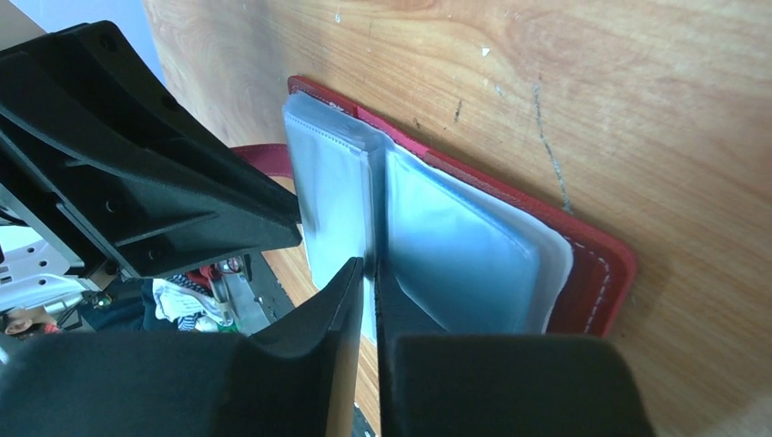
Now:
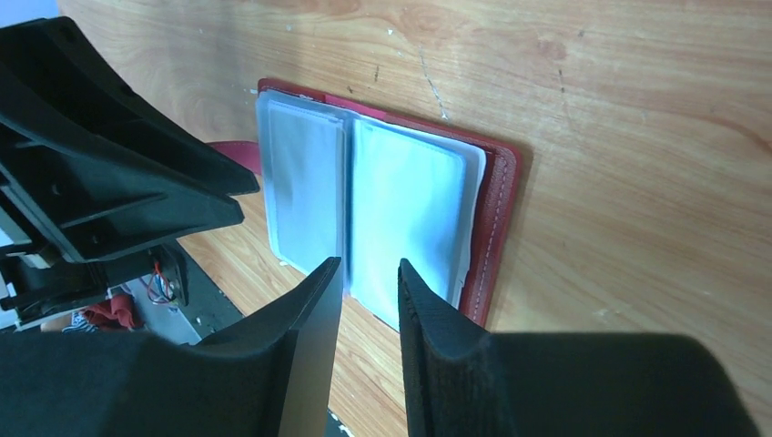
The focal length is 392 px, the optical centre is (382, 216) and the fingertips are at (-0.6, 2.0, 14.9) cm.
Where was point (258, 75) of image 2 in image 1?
[297, 71]
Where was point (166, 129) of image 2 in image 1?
[207, 147]
